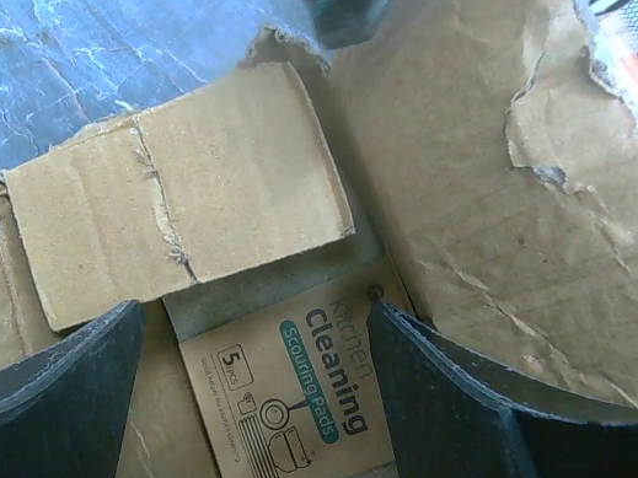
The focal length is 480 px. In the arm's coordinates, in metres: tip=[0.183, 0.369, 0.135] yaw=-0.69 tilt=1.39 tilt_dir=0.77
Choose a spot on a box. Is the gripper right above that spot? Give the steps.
Box: pixel (492, 75)
Spot straight below the gripper: (132, 386)
Error right in the picture ≈ 0.028 m
Error up in the picture ≈ 0.046 m
Picture right, in the arm's axes = (cos(yaw), sin(yaw)) = (cos(-0.69), sin(-0.69)) = (0.771, -0.637)
Picture up, in the arm's axes = (-sin(yaw), cos(yaw)) = (0.637, 0.771)
Move = error right × picture right + error up × picture up = 0.028 × (0.771, -0.637) + 0.046 × (0.637, 0.771) = (0.051, 0.018) m
Target = tip + move = (0.183, 0.369) + (0.051, 0.018) = (0.234, 0.387) m
Length of the move = √(0.051² + 0.018²) = 0.054 m
Lined up (within 0.02 m)? 0.054 ≥ 0.02, so no
